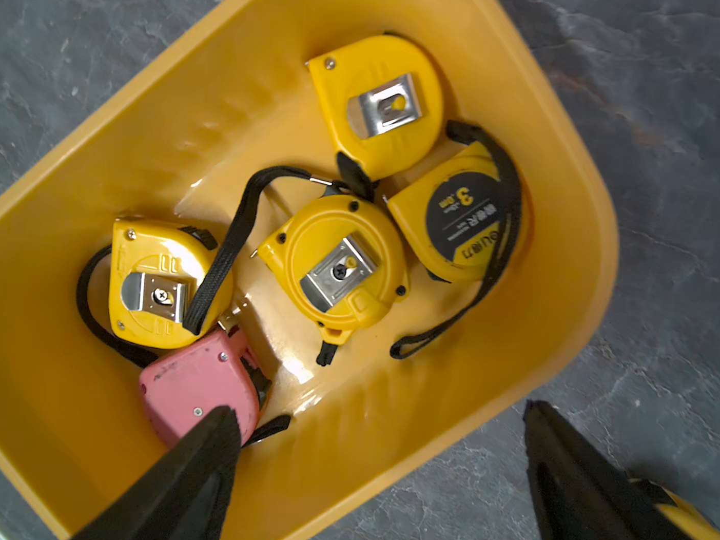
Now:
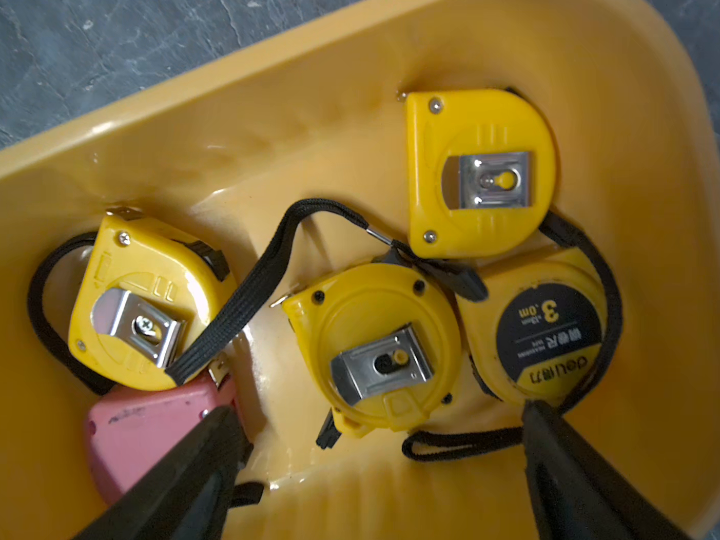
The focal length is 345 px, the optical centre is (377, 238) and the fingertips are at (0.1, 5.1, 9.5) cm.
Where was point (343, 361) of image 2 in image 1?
[309, 280]
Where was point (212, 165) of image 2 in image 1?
[183, 164]
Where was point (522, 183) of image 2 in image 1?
[411, 100]
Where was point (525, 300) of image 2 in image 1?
[442, 193]
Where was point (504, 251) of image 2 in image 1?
[418, 160]
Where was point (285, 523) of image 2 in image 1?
[309, 439]
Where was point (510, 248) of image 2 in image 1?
[423, 156]
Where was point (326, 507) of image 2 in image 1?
[338, 417]
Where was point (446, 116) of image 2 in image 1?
[340, 68]
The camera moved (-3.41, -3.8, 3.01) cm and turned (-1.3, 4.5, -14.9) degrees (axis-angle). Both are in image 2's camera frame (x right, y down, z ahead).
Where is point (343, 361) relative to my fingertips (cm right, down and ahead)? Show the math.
Match in image 1: (309, 280)
Lens distortion: small
With the camera's turn undone = (309, 280) rotated by (1.3, -4.5, 14.9) degrees = (273, 250)
Shift in y = 250 - 361 = -111 px
Pixels from centre = 250 - 238 = 12 px
Depth = (focal length · move down - pixels from centre · move ahead) / shift = (345 · (-3.8) - 12 · 3.01) / (-111) = (-1311 - 36.12) / (-111) = -1347.12 / (-111) = 12.1 cm
Right of the camera ≈ -1.2 cm
Down from the camera ≈ 4.1 cm
Offset = (right, down, depth) - fingertips = (-1.2, 4.1, 12.1) - (0.1, 5.1, 9.5) = (-1.3, -1.0, 2.6) cm
Would the fingertips close on that exact spot? no
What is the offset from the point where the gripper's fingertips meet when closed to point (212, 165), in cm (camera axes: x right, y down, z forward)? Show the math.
Match in image 1: (183, 164)
Lens distortion: small
With the camera's turn undone = (183, 164) rotated by (1.3, -4.5, 14.9) degrees = (173, 98)
Shift in y = 98 - 165 = -67 px
Pixels from centre = 98 - 238 = -140 px
Depth = (focal length · move down - pixels from centre · move ahead) / shift = (345 · (-3.8) - (-140) · 3.01) / (-67) = (-1311 - (-421.4)) / (-67) = -889.6 / (-67) = 13.3 cm
Right of the camera ≈ -6.4 cm
Down from the camera ≈ -2.6 cm
Offset = (right, down, depth) - fingertips = (-6.4, -2.6, 13.3) - (0.1, 5.1, 9.5) = (-6.5, -7.7, 3.8) cm
Would the fingertips close on that exact spot? no
